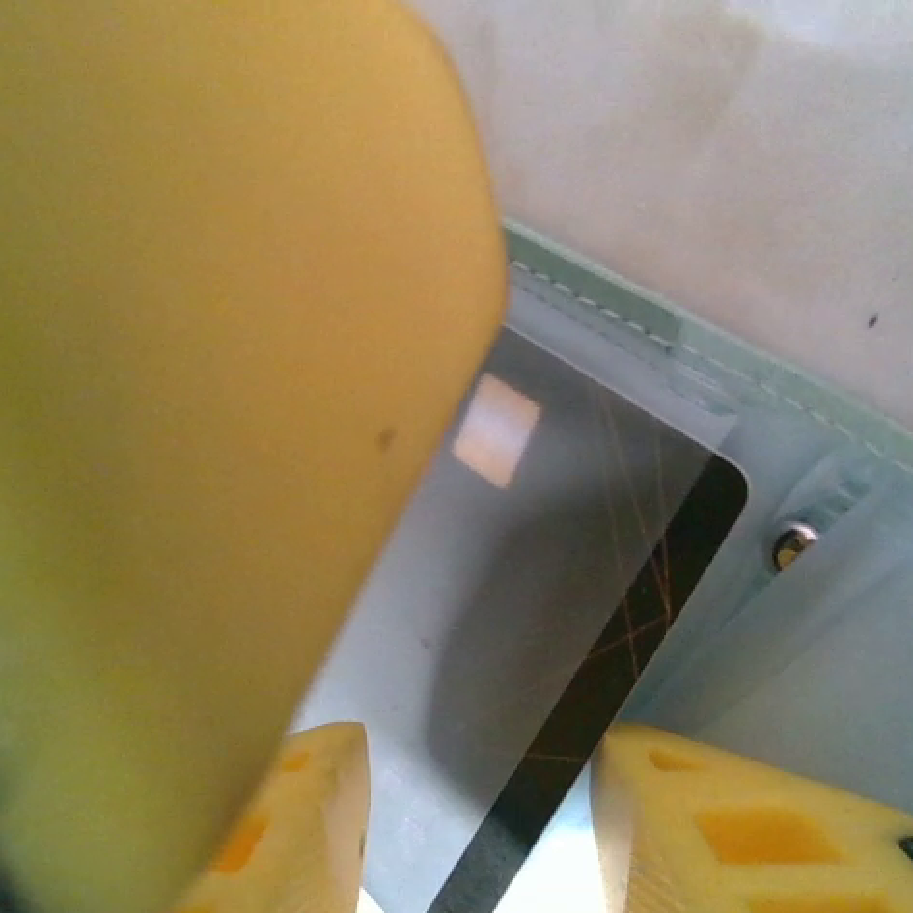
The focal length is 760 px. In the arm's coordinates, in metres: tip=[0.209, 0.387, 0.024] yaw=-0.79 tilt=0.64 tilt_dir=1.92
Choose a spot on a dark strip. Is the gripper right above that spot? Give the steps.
Dark strip: pixel (668, 597)
Spot straight below the gripper: (525, 720)
Offset right in the image ≈ 0.018 m
Offset up in the image ≈ 0.021 m
Image right, in the arm's axes = (cos(yaw), sin(yaw)) = (cos(-0.79), sin(-0.79)) = (0.704, -0.710)
Image up, in the arm's axes = (-sin(yaw), cos(yaw)) = (0.710, 0.704)
Move = offset right × image right + offset up × image up = 0.018 × (0.704, -0.710) + 0.021 × (0.710, 0.704) = (0.028, 0.002) m
Goal = tip + move = (0.209, 0.387) + (0.028, 0.002) = (0.237, 0.389) m
Length of the move = √(0.028² + 0.002²) = 0.028 m
Lined up (within 0.02 m)? 0.028 ≥ 0.02, so no
